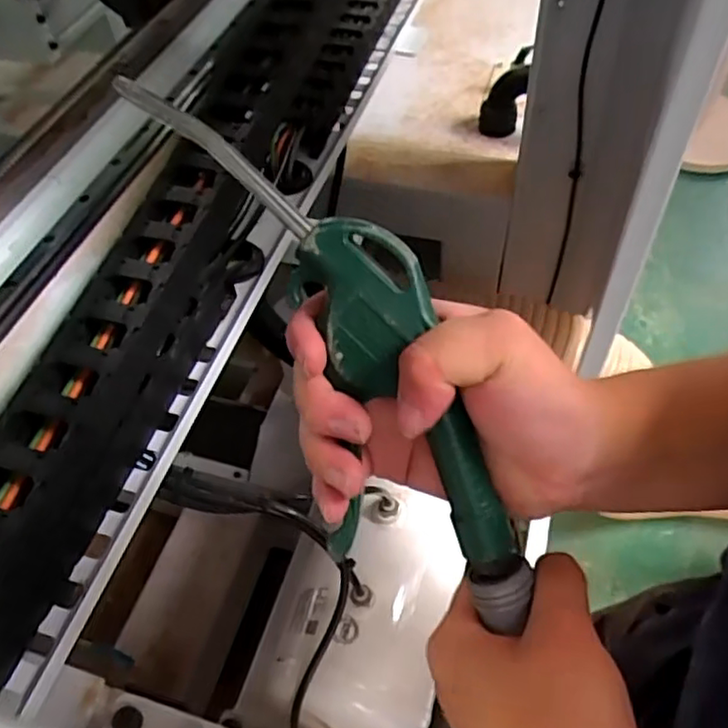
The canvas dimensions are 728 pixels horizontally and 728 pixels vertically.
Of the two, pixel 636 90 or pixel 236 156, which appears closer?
pixel 236 156

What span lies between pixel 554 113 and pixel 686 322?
86.4 cm

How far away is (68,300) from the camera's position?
1.959 feet

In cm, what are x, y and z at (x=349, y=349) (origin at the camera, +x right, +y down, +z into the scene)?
(-0.6, -0.6, 25.1)

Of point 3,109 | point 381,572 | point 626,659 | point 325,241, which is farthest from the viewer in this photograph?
point 3,109

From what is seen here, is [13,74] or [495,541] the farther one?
[13,74]

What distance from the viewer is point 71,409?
1.573ft

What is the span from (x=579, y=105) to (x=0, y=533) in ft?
2.671

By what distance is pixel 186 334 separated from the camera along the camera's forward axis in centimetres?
58.8

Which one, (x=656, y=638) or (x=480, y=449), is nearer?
(x=480, y=449)

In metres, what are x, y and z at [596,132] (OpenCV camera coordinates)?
(0.324, -0.323, 0.892)

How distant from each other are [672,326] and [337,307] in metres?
1.466

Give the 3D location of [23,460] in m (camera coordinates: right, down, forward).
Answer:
(-0.241, 0.068, 0.454)

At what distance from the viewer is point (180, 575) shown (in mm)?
1078

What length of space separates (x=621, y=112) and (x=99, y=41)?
3.403 ft

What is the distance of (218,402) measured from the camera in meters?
1.198

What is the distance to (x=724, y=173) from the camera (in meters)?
1.773

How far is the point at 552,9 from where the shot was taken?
1017 millimetres

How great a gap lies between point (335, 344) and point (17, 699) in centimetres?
38.2

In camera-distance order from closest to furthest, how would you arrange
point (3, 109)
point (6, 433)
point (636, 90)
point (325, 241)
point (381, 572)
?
point (325, 241) < point (6, 433) < point (381, 572) < point (636, 90) < point (3, 109)

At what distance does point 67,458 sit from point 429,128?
0.786 meters

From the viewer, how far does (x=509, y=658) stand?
24.2cm

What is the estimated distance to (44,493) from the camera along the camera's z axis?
0.451 meters
